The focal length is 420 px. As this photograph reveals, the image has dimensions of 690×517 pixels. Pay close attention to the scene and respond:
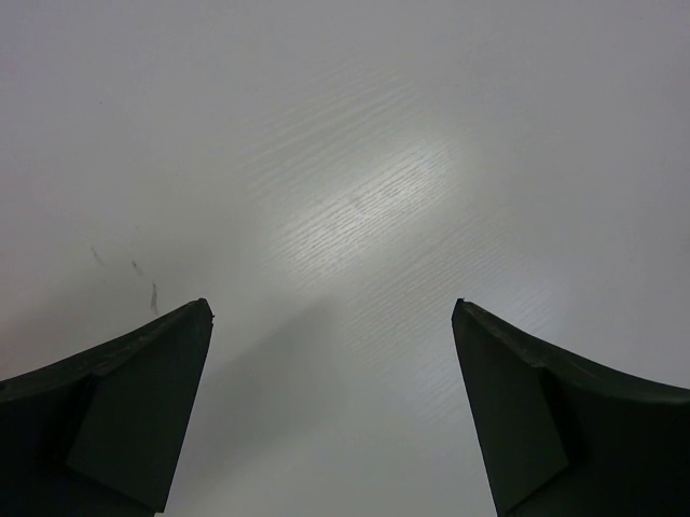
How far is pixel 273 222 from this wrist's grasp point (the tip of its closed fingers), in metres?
0.125

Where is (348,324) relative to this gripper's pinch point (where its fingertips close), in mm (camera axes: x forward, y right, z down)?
(121, 7, 24)

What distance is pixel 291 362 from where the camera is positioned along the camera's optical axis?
26.1 centimetres

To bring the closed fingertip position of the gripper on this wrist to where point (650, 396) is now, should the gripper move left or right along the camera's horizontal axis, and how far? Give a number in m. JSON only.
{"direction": "right", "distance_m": 0.050}

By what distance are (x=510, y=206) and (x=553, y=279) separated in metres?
0.064

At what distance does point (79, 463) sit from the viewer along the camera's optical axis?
3.08 inches

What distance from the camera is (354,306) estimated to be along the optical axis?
0.892 feet

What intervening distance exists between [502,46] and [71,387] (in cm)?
33.2

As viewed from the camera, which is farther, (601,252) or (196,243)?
(601,252)

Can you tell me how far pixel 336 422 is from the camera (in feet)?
0.875

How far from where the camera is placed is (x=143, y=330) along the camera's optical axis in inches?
4.46

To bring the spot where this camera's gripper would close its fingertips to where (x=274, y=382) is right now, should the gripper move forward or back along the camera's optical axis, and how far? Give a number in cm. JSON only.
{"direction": "forward", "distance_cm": 10.9}

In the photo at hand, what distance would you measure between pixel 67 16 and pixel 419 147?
22.1 cm

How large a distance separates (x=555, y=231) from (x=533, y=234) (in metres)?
0.020

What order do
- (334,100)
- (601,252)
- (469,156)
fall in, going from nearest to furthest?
1. (334,100)
2. (469,156)
3. (601,252)

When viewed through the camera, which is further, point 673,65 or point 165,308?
point 673,65

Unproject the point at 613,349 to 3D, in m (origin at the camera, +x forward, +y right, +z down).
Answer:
(0.323, 0.204, 0.070)

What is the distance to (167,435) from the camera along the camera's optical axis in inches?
4.53

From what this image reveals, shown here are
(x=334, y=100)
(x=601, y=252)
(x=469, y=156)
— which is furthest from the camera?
(x=601, y=252)

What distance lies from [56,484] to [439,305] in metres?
0.241

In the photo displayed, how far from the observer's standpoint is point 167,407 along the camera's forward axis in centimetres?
11.5

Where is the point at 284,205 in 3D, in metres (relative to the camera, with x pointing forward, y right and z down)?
(0.262, -0.040, -0.033)

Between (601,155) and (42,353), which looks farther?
(601,155)

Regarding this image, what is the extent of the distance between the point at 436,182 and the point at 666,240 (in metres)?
0.208

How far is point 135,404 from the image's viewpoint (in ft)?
0.322

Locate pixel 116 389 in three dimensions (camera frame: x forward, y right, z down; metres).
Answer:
(0.090, -0.050, 0.028)

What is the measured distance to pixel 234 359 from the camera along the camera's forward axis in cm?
25.2
